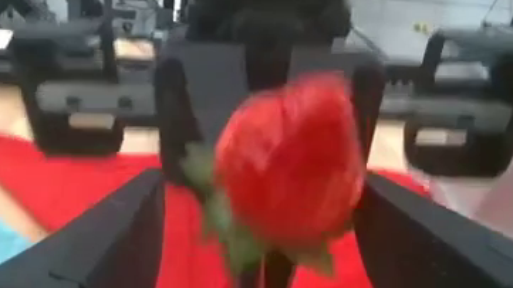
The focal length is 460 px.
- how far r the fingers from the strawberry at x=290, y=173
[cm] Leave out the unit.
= 2.1
